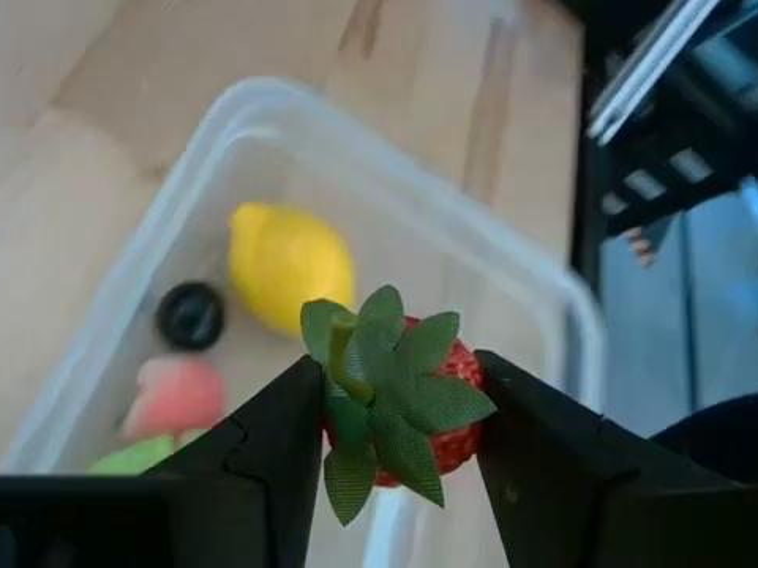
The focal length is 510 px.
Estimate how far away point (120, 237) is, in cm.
19.0
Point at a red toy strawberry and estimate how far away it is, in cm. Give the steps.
Location: (409, 404)
Endpoints: (326, 412), (480, 383)
Size in pixels = sqrt((480 - 326)^2 + (412 - 383)^2) = 157 px
Physical size ≈ 2.8 cm
Depth = focal length * physical size / size in pixels = 510 * 2.8 / 157 = 9.1 cm
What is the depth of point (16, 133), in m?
0.181
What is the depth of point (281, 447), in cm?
6.8
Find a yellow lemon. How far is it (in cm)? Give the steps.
Location: (291, 259)
Endpoints: (291, 207), (291, 335)
Size in pixels = 335 - 207 = 128 px
Physical size ≈ 4.6 cm
Depth = focal length * physical size / size in pixels = 510 * 4.6 / 128 = 18.3 cm
